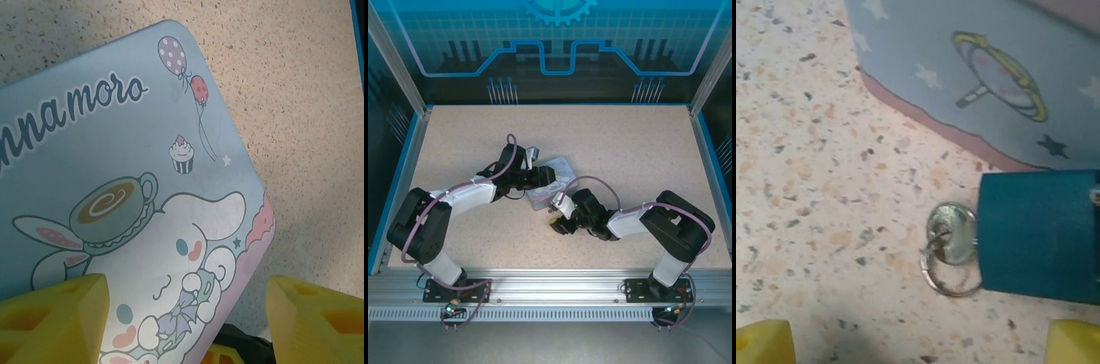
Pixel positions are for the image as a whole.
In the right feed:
How far off is the padlock at 1042,235 from whoever took this picture?
A. 151 mm B. 88 mm
Answer:
B
Tell me how far it is between point 971,54 and the key at 944,230.
A. 12 mm B. 45 mm C. 23 mm
Answer:
B
How far does the tin at 1008,54 sit from the padlock at 1042,235?
A. 15 mm B. 23 mm C. 33 mm
Answer:
C
Please tell me the depth of the key at 944,230 as seen from the camera.
A. 177 mm B. 113 mm
Answer:
B
I'd like the distance from the camera to the tin at 1008,54.
A. 39 mm B. 78 mm C. 154 mm D. 305 mm
Answer:
B
If I'm looking through this camera, how far away is point 758,27?
A. 138 mm B. 635 mm C. 229 mm D. 382 mm
Answer:
A
What distance is point 1066,188 from the camera at?
A. 87 mm B. 44 mm
Answer:
A
Please tell me the depth of point 971,54 as seen from the camera.
A. 508 mm B. 84 mm C. 153 mm D. 278 mm
Answer:
B
